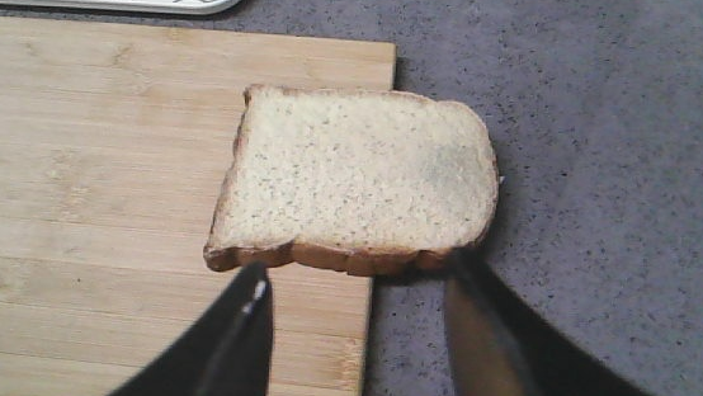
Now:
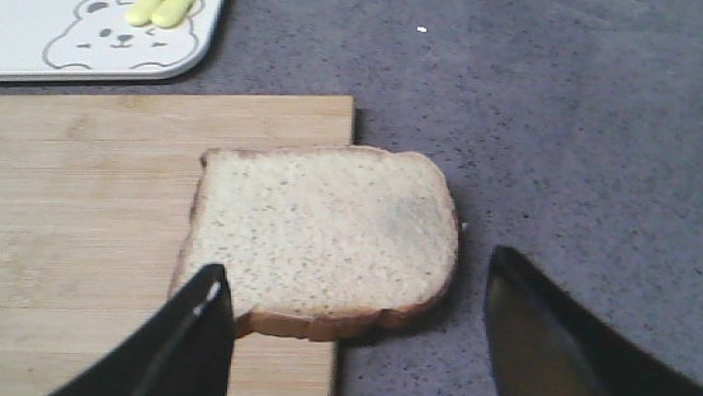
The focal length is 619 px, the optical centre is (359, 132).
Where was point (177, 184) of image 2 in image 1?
[219, 118]
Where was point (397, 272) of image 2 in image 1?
[436, 216]
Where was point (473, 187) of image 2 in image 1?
[512, 142]
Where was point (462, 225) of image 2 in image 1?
[500, 177]
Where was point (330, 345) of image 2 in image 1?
[367, 280]
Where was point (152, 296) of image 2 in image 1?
[197, 220]
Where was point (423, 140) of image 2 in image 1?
[463, 92]
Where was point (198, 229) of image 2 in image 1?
[242, 160]
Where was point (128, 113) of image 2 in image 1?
[172, 45]
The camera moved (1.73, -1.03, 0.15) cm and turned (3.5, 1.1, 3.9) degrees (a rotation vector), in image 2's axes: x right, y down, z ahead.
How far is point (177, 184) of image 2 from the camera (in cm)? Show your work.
In image 1: (219, 118)
Lens distortion: small
Without the rotation = (219, 118) rotated by (-3.5, -1.1, -3.9) degrees = (207, 166)
Disparity in x = 207 - 177 = 30 px
Pixels from centre = 207 - 359 = -152 px
Depth = (focal length · move right - pixels from centre · move ahead) / disparity = (619 · 1.73 - (-152) · 0.15) / 30 = (1070.87 - (-22.8)) / 30 = 1093.67 / 30 = 36.5 cm
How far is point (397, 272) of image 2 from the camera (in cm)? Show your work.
In image 1: (436, 216)
Lens distortion: small
Without the rotation = (436, 216) rotated by (-3.5, -1.1, -3.9) degrees = (432, 250)
Disparity in x = 432 - 397 = 35 px
Pixels from centre = 432 - 359 = 73 px
Depth = (focal length · move right - pixels from centre · move ahead) / disparity = (619 · 1.73 - 73 · 0.15) / 35 = (1070.87 - 10.95) / 35 = 1059.92 / 35 = 30.3 cm
